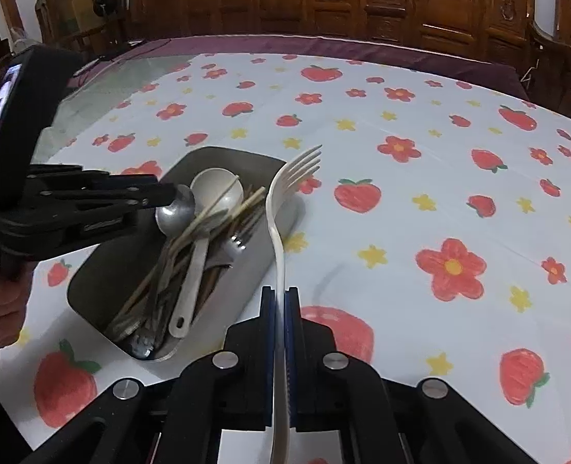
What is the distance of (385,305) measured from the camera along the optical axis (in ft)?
0.79

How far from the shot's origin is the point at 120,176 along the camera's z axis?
0.22 metres

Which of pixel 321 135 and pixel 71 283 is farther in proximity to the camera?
pixel 321 135

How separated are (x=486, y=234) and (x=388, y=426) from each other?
286 millimetres

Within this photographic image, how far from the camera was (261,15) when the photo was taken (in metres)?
1.19

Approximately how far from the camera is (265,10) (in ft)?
3.82

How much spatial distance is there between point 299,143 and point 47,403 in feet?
1.34

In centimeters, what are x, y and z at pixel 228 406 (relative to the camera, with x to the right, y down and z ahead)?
(-1.4, 4.3, 7.0)

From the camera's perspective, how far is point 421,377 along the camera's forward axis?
0.20m

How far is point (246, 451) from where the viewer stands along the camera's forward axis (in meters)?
0.18

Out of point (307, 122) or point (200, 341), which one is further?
point (307, 122)

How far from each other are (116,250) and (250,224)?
128 mm

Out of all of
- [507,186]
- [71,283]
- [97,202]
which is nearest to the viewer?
[97,202]

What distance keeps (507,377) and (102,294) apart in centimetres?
34.7

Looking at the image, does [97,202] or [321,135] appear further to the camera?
[321,135]

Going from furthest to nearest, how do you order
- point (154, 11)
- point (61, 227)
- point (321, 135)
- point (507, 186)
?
point (154, 11) → point (321, 135) → point (507, 186) → point (61, 227)

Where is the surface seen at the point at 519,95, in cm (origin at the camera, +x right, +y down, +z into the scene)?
(72.8, -41.1, 71.5)

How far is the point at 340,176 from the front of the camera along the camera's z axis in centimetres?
34.8

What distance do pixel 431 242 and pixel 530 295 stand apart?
115 mm

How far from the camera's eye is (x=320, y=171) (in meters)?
0.35

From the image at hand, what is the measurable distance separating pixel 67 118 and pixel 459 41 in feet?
4.25

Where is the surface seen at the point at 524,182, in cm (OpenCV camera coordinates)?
(30.6, -6.0, 31.8)

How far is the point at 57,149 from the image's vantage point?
491 mm
